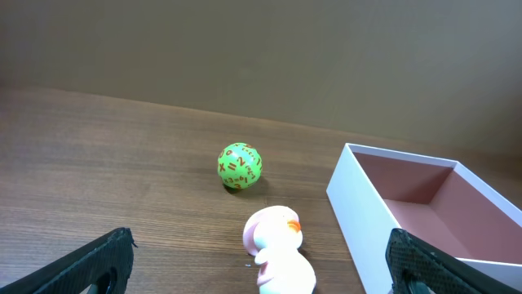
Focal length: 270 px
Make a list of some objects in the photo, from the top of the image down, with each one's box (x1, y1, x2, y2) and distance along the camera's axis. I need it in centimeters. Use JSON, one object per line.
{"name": "green ball", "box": [218, 143, 263, 189], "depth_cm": 35.2}
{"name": "white box", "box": [327, 144, 522, 294], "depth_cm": 29.1}
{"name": "white plush toy", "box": [243, 206, 316, 294], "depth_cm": 26.9}

